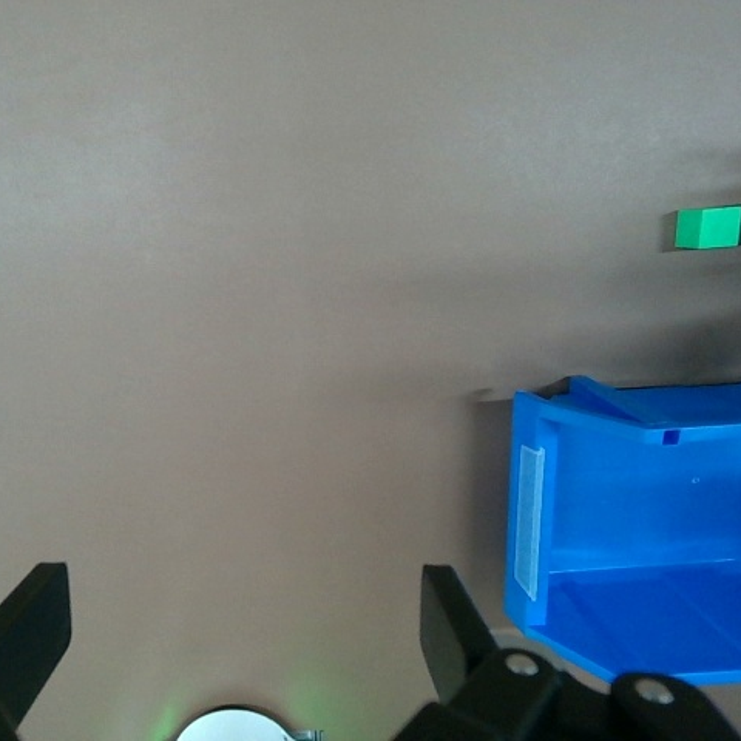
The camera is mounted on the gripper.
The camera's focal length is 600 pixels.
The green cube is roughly 3.4 cm across.
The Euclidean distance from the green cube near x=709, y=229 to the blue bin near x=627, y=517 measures 30.0 cm.
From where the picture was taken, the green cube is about 53.4 cm away.
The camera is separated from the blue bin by 63.2 cm.
